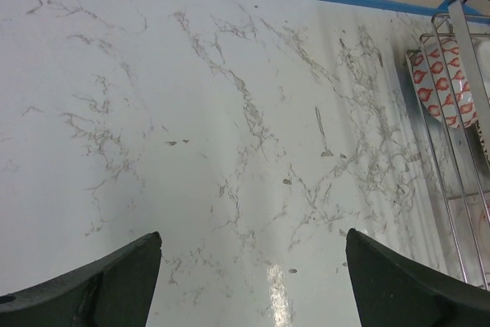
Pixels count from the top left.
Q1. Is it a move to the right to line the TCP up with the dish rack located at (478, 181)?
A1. Yep

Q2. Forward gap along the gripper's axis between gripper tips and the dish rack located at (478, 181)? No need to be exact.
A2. Roughly 14 cm

